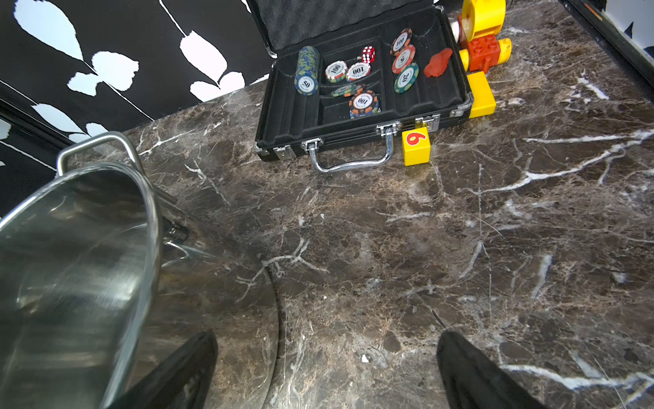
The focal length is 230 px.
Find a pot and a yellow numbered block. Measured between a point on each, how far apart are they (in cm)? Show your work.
Pot: pixel (71, 265), depth ≈ 24.1 cm
Yellow numbered block: pixel (416, 147), depth ≈ 25.4 cm
Gap in the image plane ≈ 39.0 cm
Depth gap = 25.4 - 24.1 = 1.3 cm
Straight-line distance = √(gap in the image plane² + depth gap²) = √(39.0² + 1.3²) = 39.0 cm
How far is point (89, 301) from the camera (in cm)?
26.3
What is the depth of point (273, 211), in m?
0.32
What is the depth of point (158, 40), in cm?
44.2
